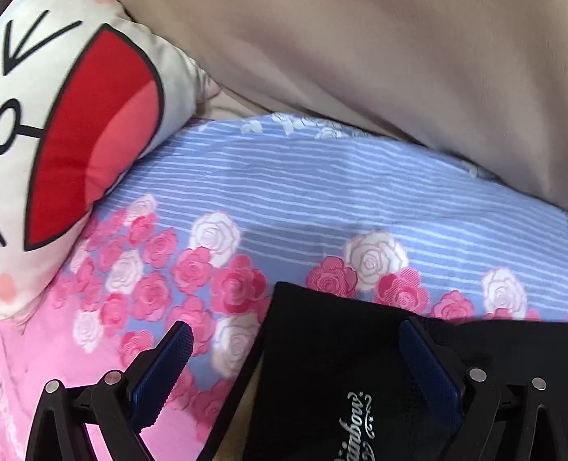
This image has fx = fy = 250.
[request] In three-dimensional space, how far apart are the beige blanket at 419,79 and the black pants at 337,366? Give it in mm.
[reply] 159
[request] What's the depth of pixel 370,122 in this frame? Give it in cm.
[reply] 17.5
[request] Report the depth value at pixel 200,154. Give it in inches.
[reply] 8.4
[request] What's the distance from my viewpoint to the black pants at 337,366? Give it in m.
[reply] 0.104
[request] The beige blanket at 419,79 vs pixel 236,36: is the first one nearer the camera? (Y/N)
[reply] Y
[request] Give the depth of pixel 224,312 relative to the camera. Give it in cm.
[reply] 13.2
